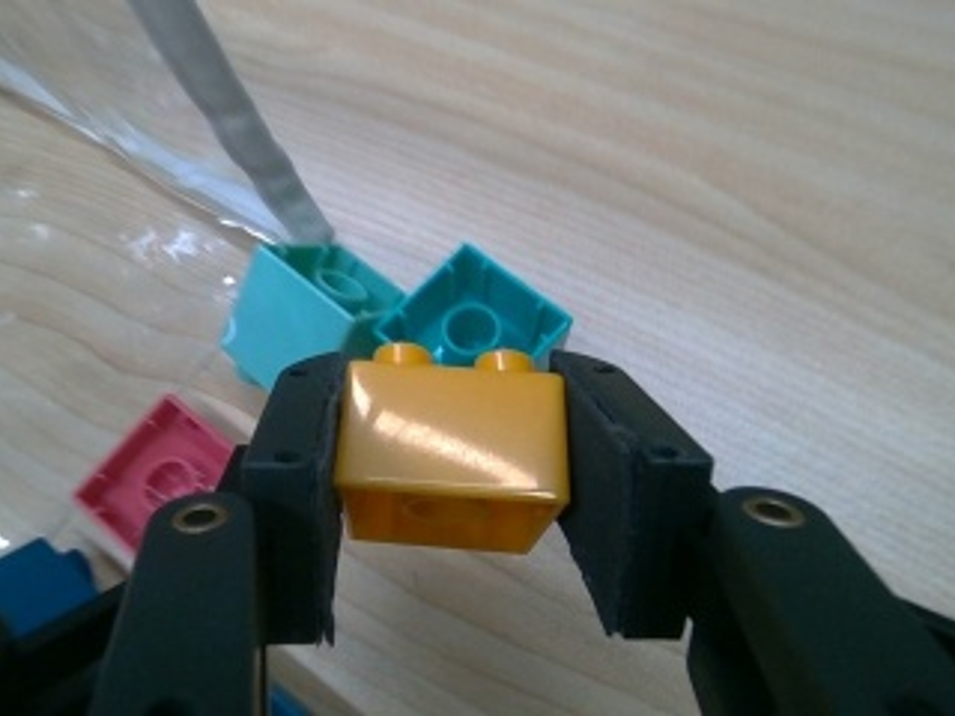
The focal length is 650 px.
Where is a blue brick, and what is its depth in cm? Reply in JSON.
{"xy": [4, 589], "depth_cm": 12.9}
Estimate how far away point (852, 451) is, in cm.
14.4
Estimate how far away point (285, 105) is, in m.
0.208
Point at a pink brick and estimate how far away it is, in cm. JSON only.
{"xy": [153, 472], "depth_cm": 14.7}
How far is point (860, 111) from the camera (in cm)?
18.3
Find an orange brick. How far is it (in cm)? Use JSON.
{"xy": [452, 448], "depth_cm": 8.7}
